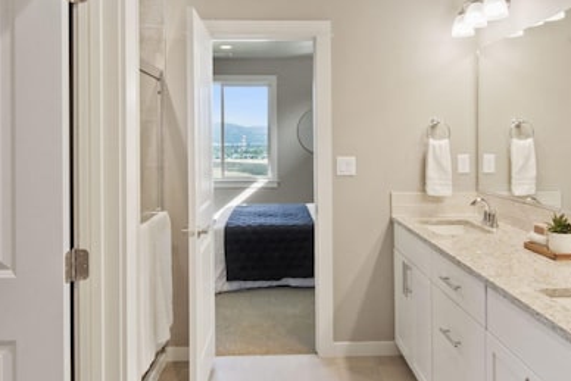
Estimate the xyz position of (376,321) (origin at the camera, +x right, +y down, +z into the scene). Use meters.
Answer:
(0.59, 0.83, 3.26)

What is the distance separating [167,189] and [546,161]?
85.2 inches

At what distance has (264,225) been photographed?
457cm

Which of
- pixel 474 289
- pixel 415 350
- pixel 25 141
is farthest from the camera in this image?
pixel 415 350

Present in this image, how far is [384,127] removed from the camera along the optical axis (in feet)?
10.3

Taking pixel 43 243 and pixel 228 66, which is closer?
pixel 43 243

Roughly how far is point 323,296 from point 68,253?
6.91 ft

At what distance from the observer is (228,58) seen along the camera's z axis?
22.7ft

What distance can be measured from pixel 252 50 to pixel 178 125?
142 inches

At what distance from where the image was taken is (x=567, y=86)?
2197mm

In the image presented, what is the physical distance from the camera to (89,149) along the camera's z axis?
4.43 feet

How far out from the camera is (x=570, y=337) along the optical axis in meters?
1.26

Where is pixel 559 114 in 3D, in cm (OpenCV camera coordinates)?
(129, -36, 227)

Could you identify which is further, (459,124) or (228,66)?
(228,66)

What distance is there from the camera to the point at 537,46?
2.42 meters

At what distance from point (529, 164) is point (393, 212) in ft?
2.95

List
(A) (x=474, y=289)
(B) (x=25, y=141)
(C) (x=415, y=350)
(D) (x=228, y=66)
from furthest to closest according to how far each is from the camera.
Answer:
(D) (x=228, y=66)
(C) (x=415, y=350)
(A) (x=474, y=289)
(B) (x=25, y=141)

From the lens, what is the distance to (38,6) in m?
1.26

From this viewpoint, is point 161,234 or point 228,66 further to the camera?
point 228,66

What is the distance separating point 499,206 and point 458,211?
31cm

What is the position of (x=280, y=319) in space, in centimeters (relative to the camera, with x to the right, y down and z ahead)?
(-3, 97, 386)

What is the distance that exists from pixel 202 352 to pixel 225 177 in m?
4.53

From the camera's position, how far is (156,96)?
299 cm
